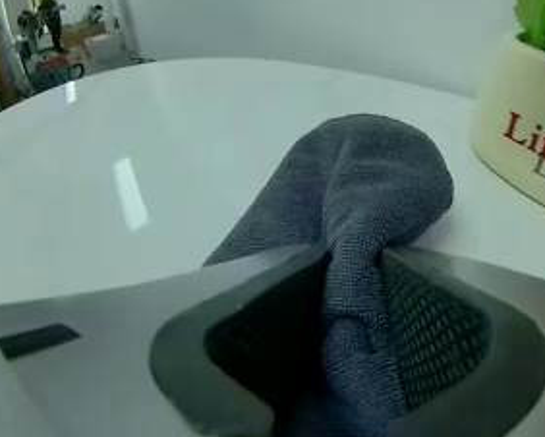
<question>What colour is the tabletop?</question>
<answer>The tabletop is white.</answer>
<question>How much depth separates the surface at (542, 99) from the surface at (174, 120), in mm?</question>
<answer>180 mm.</answer>
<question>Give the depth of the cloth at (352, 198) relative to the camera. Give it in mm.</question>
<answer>116 mm.</answer>
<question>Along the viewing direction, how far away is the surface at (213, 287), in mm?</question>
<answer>88 mm.</answer>
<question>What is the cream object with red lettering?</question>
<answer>It is a pot with something green in it, probably a plant.</answer>
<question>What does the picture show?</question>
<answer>A gripper is holding a bunched grey-blue cloth over a glossy white table, with part of a cream pot with red lettering at the right and a cluttered area in the background.</answer>
